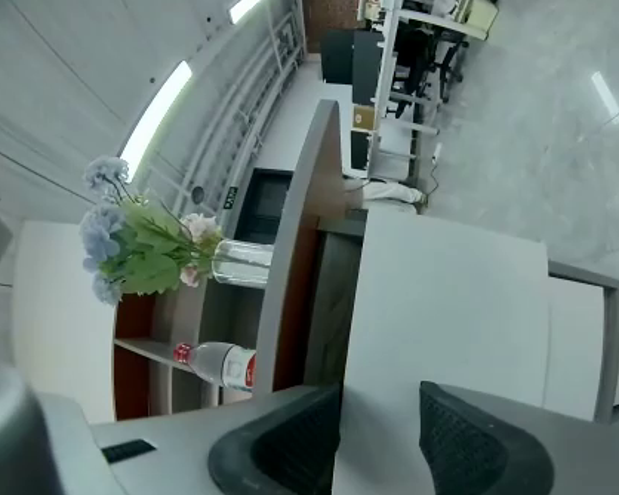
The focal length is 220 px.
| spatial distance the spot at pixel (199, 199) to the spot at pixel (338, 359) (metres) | 2.86 |
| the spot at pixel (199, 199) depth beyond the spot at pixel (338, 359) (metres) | 2.46 |
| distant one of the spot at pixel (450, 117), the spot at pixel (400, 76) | spot at pixel (400, 76) |
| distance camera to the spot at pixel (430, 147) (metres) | 2.40 |
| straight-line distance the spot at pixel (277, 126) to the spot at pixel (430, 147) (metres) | 2.75 |
